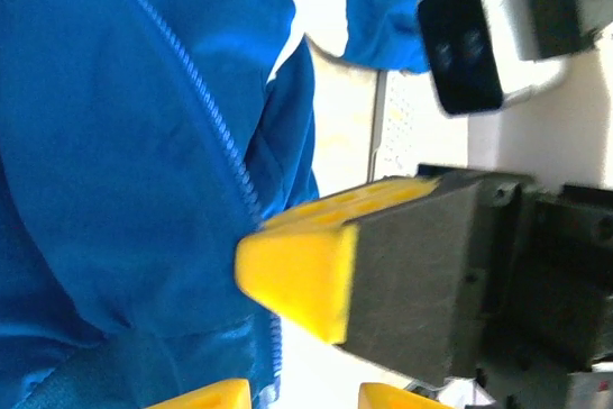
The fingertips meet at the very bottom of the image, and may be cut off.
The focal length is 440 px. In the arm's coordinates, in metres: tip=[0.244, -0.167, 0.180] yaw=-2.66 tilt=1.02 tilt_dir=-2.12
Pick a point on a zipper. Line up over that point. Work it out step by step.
Zipper: at (249, 198)
Spot straight below the gripper: (1, 320)
Offset right in the picture ≈ 0.026 m
Offset up in the picture ≈ 0.047 m
Picture right, in the arm's axes = (cos(yaw), sin(yaw)) = (cos(-2.66), sin(-2.66)) = (-0.886, -0.463)
Picture up, in the arm's axes = (-sin(yaw), cos(yaw)) = (0.463, -0.886)
Move = offset right * picture right + offset up * picture up = 0.026 * (-0.886, -0.463) + 0.047 * (0.463, -0.886) = (-0.001, -0.054) m
New position = tip + move = (0.244, -0.167) + (-0.001, -0.054) = (0.243, -0.221) m
Length of the move = sqrt((-0.001)^2 + (-0.054)^2) = 0.054 m
Lined up already (within 0.02 m)? 0.054 >= 0.02, so no
